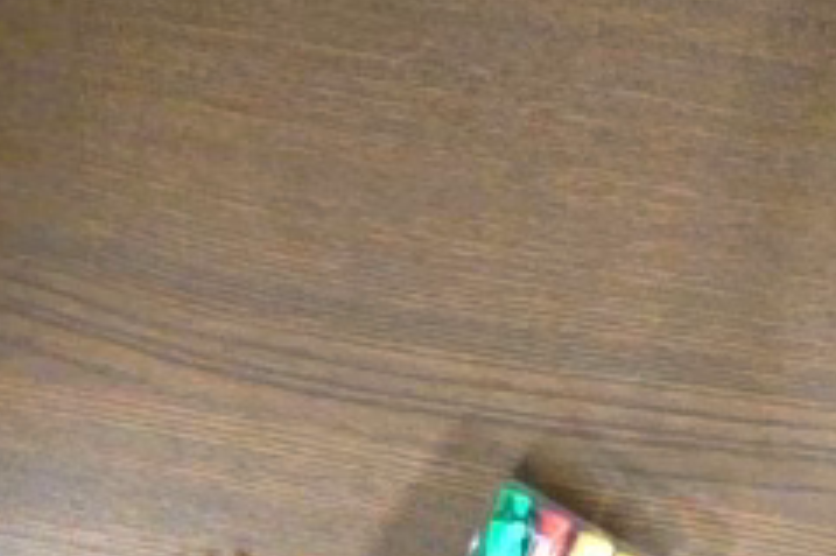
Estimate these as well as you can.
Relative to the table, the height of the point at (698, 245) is zero inches.
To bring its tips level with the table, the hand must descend twelve inches.
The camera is fifteen inches above the table.
